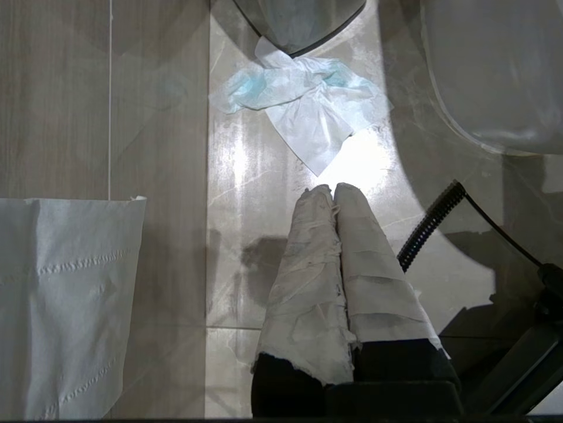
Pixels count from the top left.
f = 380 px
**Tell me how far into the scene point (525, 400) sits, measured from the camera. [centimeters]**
34.7

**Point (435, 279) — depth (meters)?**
0.590

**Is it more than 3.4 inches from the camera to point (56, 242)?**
yes

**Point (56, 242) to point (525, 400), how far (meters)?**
0.418

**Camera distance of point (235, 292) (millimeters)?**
612

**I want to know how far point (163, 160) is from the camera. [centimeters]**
45.0

